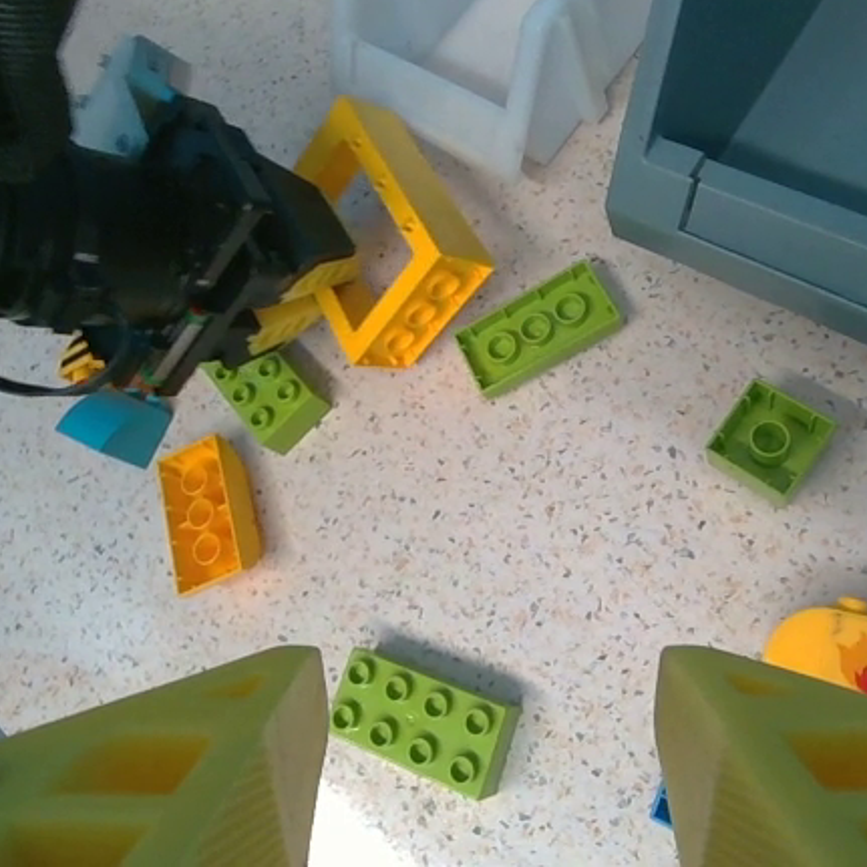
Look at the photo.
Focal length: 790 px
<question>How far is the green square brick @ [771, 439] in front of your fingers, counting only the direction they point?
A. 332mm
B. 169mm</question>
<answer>B.</answer>
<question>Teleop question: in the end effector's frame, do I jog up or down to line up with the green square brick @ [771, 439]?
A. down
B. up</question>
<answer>A.</answer>
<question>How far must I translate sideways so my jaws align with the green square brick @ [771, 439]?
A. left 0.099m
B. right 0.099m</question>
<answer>B.</answer>
